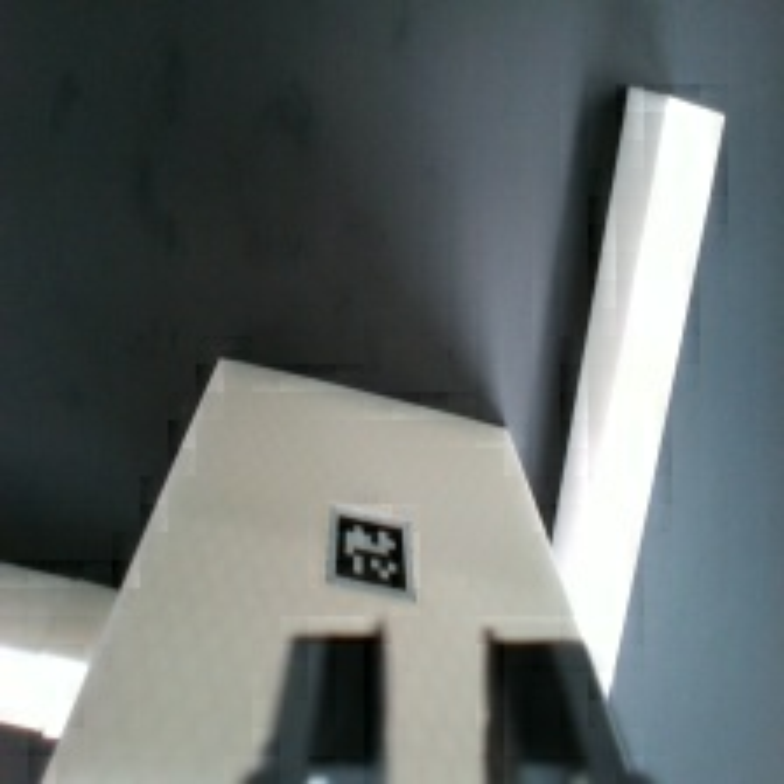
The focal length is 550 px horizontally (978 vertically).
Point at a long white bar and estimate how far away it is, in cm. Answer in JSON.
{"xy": [638, 316], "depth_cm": 20.0}
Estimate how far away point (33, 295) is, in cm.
21.4
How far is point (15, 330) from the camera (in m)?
0.216
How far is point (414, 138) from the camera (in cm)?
21.2
